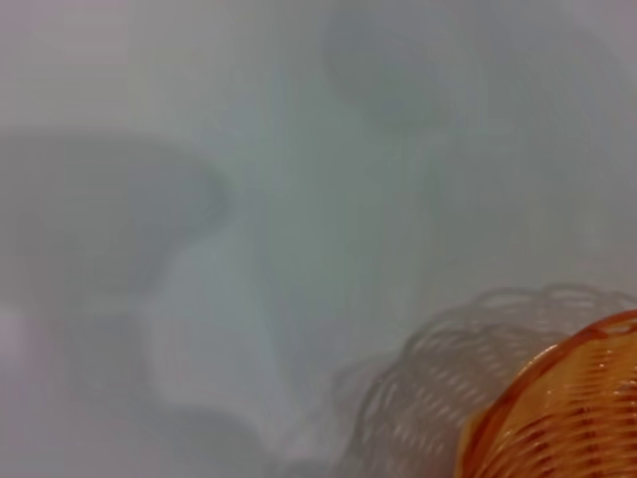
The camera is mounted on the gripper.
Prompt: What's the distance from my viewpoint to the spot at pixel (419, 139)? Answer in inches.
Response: 8.9 inches.

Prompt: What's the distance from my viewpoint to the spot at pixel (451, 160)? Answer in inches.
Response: 9.0 inches.

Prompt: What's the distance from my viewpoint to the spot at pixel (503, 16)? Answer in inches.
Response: 9.9 inches.

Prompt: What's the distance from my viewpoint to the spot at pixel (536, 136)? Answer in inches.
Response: 9.7 inches.

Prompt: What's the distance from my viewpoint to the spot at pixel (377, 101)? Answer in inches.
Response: 8.8 inches.

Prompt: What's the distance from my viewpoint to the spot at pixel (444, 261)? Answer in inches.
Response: 8.6 inches.

